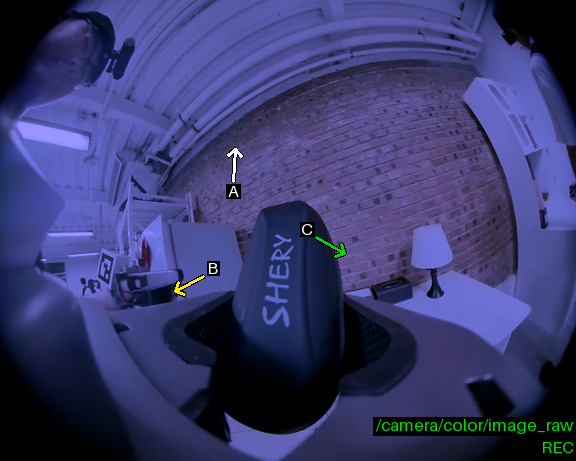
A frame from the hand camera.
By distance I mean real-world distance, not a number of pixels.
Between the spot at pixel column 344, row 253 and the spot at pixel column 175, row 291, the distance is 82.8 centimetres.
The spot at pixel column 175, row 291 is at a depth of 21.1 centimetres.
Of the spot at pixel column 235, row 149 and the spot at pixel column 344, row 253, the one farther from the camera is the spot at pixel column 235, row 149.
